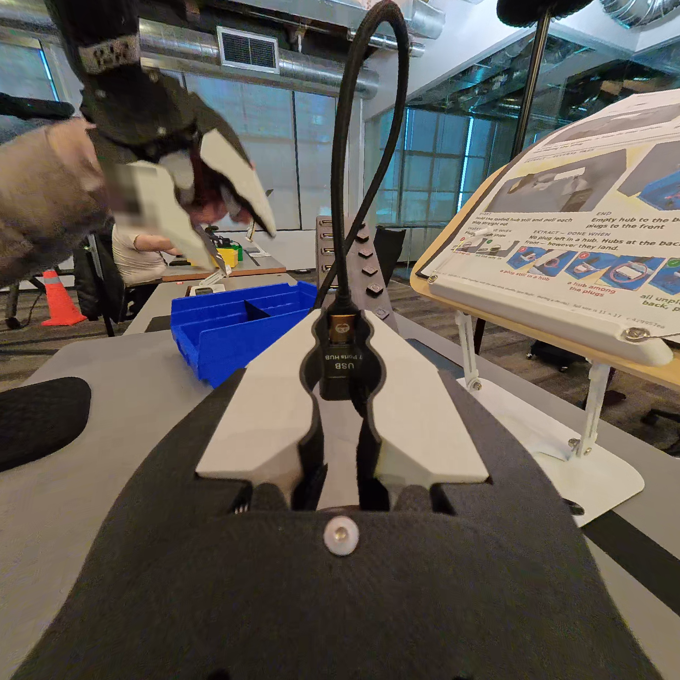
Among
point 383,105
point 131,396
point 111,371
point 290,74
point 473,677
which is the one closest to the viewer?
point 473,677

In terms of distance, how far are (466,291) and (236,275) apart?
5.963 feet

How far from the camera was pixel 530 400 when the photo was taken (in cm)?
41.4

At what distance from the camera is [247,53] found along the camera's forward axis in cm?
341.1

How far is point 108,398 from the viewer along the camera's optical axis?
0.423 meters

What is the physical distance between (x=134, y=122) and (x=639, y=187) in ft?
1.365

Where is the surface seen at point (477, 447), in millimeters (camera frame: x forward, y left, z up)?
(69, -33, -26)

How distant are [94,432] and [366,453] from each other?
0.339m

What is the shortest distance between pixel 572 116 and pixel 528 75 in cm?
357.1

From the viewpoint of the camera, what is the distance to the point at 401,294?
4.006m

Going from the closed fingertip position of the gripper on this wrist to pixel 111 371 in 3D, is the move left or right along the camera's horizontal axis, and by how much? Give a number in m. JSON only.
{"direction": "left", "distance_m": 0.400}

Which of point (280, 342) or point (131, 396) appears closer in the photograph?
point (280, 342)

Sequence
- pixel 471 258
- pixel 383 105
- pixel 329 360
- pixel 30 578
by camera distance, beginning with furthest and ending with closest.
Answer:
pixel 383 105 > pixel 471 258 > pixel 30 578 > pixel 329 360

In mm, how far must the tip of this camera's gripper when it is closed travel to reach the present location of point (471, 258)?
257

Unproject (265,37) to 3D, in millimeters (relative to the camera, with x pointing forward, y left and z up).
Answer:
(3379, 883, 3584)

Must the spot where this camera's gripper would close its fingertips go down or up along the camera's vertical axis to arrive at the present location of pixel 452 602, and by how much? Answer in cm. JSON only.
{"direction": "down", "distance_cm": 5.4}

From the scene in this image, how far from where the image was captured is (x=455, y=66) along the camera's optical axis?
295.8 centimetres

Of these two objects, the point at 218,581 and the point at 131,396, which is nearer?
the point at 218,581

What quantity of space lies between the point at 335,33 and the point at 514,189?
4.709m

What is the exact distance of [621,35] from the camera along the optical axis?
2539mm

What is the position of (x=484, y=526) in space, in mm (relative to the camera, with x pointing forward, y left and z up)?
(55, -28, -36)

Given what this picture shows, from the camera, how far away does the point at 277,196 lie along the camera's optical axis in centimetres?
491.1

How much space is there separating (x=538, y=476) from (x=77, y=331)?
386.1 cm

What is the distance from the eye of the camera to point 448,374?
9.2 cm

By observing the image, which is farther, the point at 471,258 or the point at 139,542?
the point at 471,258

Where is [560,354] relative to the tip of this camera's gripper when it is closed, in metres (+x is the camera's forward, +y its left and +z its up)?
(1.909, -1.593, -0.121)

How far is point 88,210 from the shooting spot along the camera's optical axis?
11.34 inches
